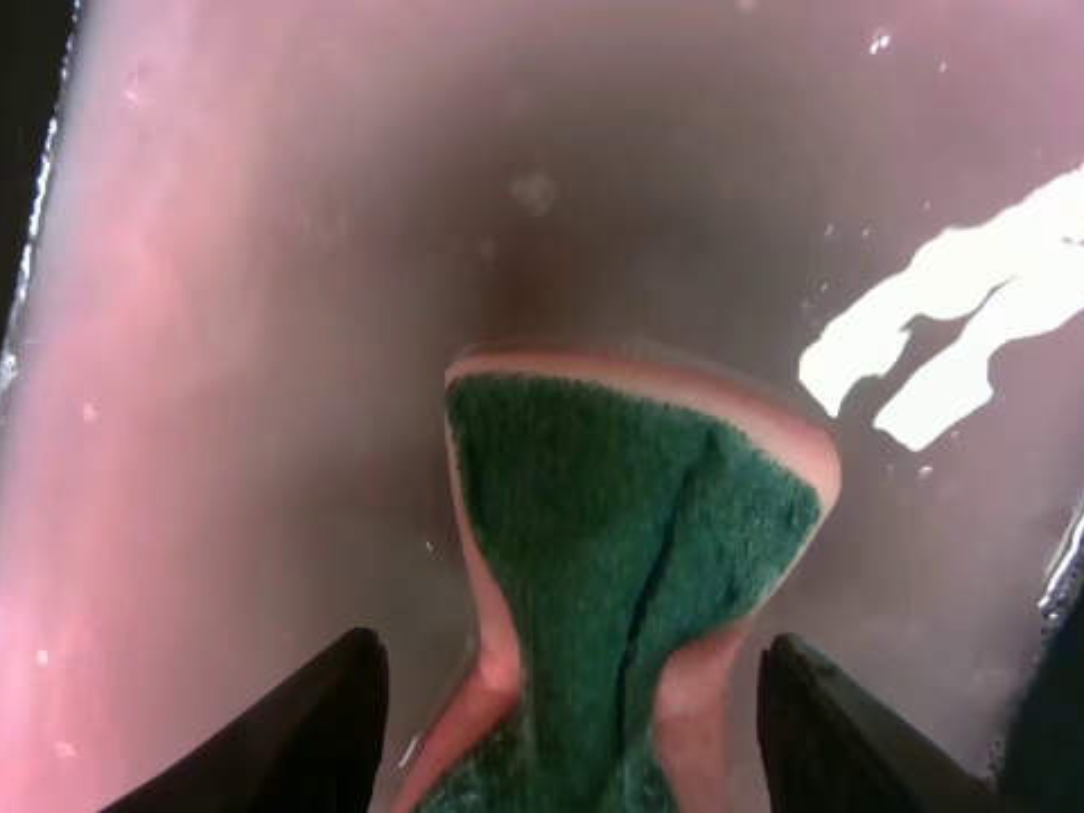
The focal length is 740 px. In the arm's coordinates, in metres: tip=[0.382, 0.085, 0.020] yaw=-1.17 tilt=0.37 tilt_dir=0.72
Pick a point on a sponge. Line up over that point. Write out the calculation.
Sponge: at (640, 518)
Going straight down, the gripper lands at: (566, 668)
Error right in the picture ~ 0.010 m
Error up in the picture ~ 0.020 m
Picture right, in the arm's axes = (cos(yaw), sin(yaw)) = (cos(-1.17), sin(-1.17)) = (0.390, -0.921)
Picture up, in the arm's axes = (-sin(yaw), cos(yaw)) = (0.921, 0.390)
Move = error right * picture right + error up * picture up = 0.010 * (0.390, -0.921) + 0.020 * (0.921, 0.390) = (0.022, -0.001) m
Target = tip + move = (0.382, 0.085) + (0.022, -0.001) = (0.404, 0.084) m
Distance to move = sqrt(0.022**2 + (-0.001)**2) = 0.022 m
Lined up already (within 0.02 m)? 0.022 >= 0.02, so no
